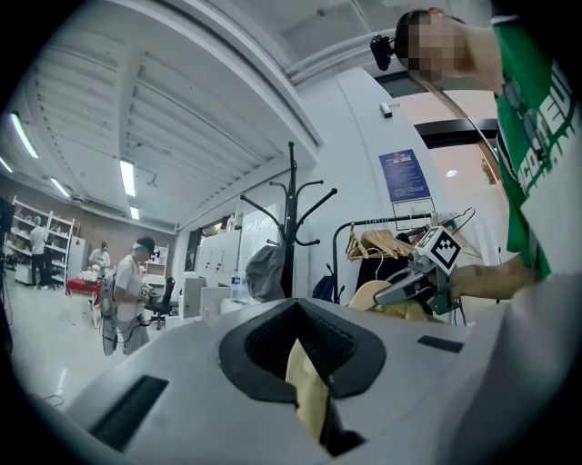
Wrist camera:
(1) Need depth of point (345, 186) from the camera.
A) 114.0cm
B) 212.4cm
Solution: A) 114.0cm
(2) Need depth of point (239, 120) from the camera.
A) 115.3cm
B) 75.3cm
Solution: A) 115.3cm
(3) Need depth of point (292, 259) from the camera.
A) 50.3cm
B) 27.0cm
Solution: A) 50.3cm
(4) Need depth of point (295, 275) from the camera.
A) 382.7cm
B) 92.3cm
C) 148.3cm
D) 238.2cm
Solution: B) 92.3cm
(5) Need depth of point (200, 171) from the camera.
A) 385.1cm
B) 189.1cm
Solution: B) 189.1cm
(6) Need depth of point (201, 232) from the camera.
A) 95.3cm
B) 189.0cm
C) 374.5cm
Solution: C) 374.5cm
